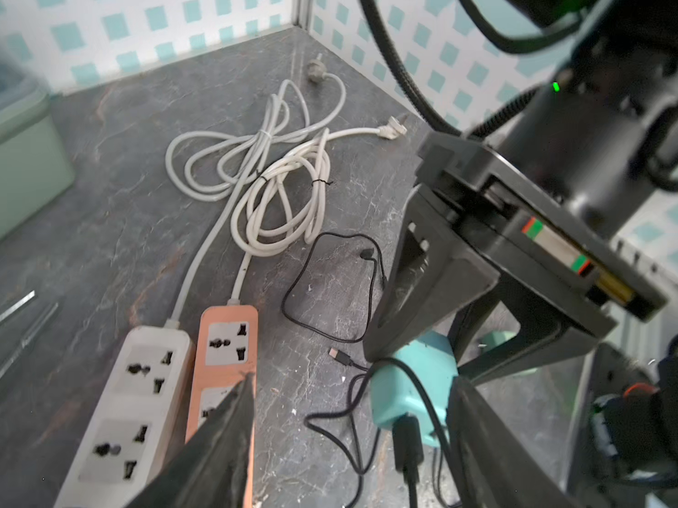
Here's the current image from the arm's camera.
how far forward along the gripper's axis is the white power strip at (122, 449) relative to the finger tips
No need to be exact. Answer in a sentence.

In the gripper's forward direction, the gap from the tips to the white power strip at (122, 449) measures 0.06 m.

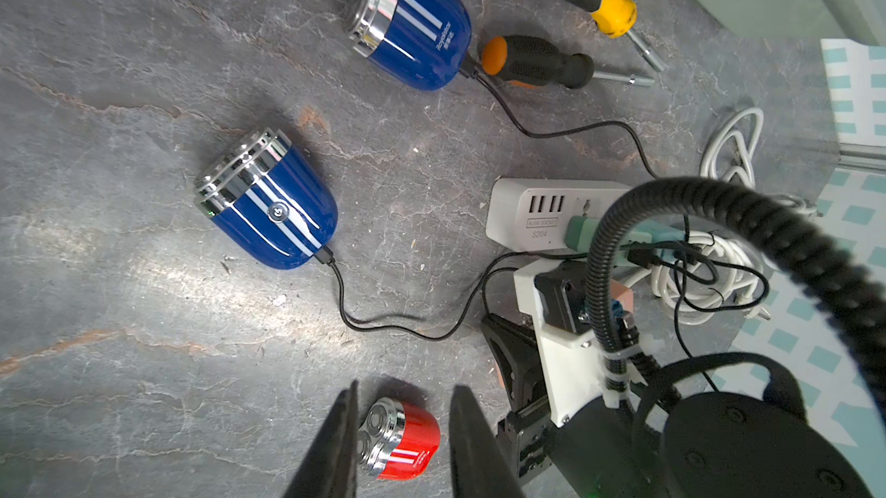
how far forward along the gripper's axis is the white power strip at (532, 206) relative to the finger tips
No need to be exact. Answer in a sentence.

In the gripper's forward direction, the gap from the tips to the white power strip at (532, 206) measures 0.18 m.

